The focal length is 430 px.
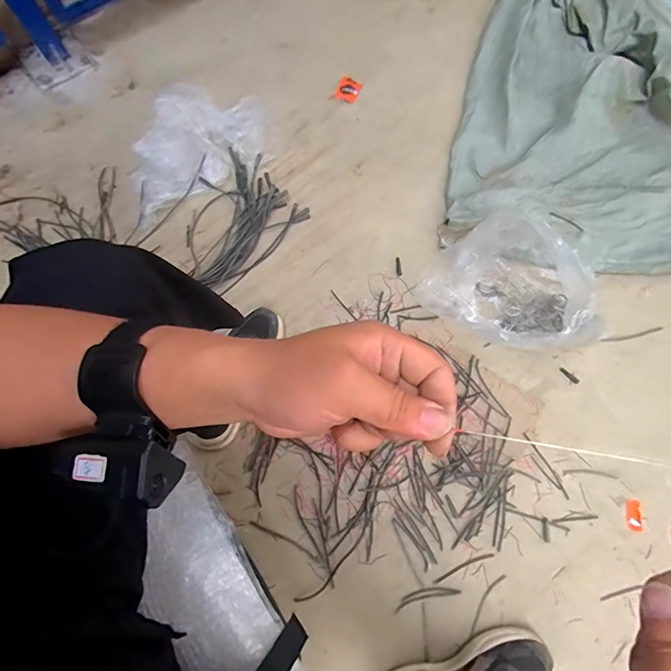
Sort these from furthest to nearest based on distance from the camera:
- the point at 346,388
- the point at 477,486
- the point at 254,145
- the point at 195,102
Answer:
the point at 254,145 > the point at 195,102 > the point at 477,486 > the point at 346,388

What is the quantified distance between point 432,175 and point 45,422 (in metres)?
0.852

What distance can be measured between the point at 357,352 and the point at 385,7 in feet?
3.873

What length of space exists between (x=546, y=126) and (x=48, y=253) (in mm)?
975

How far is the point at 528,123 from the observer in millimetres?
937

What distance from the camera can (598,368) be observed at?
0.803 metres

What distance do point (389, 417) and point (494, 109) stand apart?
0.978 m

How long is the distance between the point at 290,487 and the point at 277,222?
1.681 feet

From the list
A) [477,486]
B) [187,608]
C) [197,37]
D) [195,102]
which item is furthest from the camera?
[197,37]

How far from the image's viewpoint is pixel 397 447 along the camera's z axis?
0.760m

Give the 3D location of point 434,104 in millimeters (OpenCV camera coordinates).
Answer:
(225, -527, 984)

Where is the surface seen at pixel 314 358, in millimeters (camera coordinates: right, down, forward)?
(-10, 11, 212)

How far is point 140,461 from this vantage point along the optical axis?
22.6 centimetres

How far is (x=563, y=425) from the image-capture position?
768mm

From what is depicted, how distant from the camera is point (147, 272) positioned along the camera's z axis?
41.4 cm

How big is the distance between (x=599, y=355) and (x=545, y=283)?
16.6 centimetres

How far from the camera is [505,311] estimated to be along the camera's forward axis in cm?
80.8

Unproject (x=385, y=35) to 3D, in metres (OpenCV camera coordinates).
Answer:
(0.122, -0.724, 1.045)

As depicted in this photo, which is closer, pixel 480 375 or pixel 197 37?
pixel 480 375

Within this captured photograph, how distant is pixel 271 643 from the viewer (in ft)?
1.566

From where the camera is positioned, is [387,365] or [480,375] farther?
[480,375]

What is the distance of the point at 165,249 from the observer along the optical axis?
0.863 m

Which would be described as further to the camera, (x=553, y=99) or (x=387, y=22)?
(x=387, y=22)
